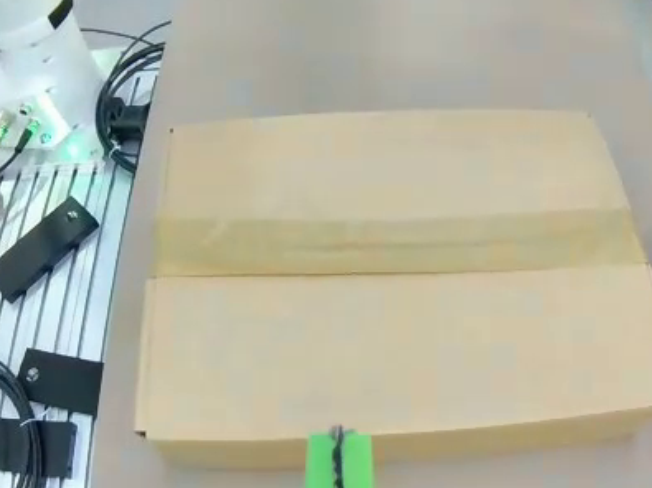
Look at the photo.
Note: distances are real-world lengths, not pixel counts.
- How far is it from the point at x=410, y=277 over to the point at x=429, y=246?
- My estimate is 1.1 in.
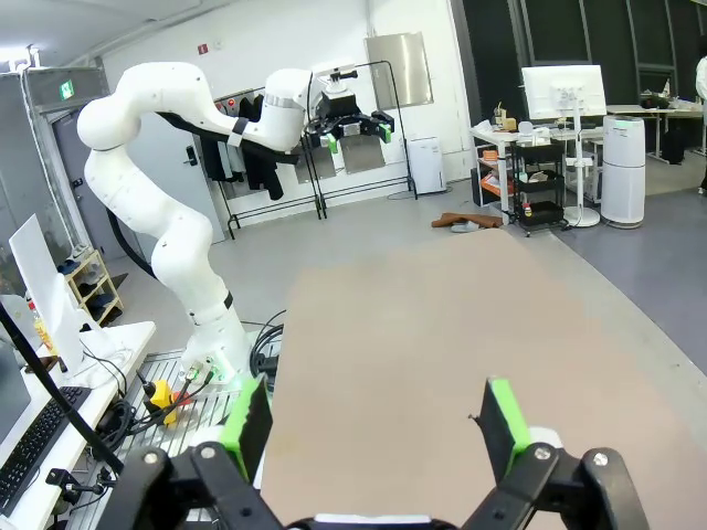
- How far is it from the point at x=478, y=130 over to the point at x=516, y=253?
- My estimate is 108.7 in.
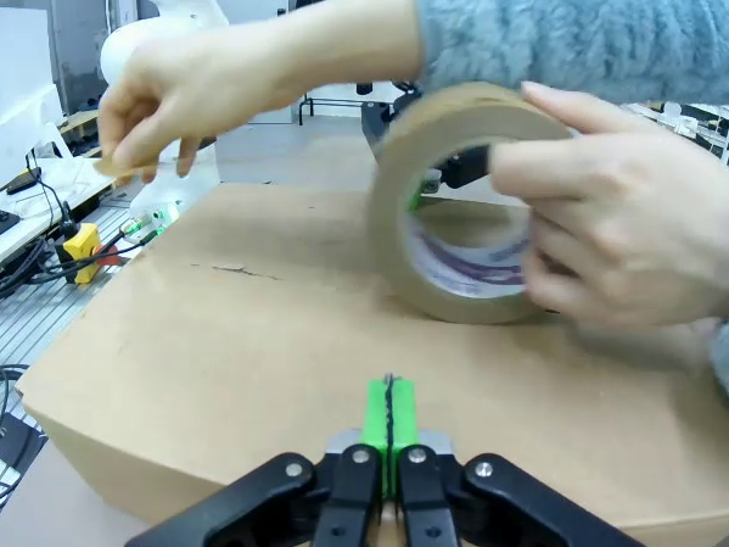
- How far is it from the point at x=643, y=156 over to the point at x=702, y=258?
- My estimate is 1.8 in.
